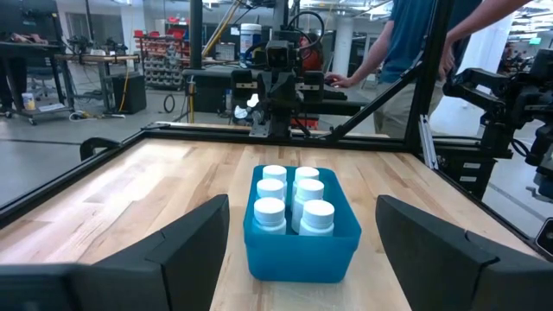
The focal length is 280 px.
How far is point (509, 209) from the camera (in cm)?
170.2
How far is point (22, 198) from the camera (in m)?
0.404
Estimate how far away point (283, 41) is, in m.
0.576
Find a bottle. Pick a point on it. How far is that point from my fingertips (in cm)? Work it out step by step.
Where the fingertips would meet: at (304, 207), depth ≈ 11.0 cm
Bottle: at (317, 217), depth ≈ 31.6 cm
Forward = object depth − fingertip depth = 31.6 − 11.0 = 20.6 cm
Right of the fingertips ≈ 3.3 cm
Down from the fingertips ≈ 4.8 cm
Total distance = √(forward² + right² + down²) = √(20.6² + 3.3² + 4.8²) = 21.4 cm
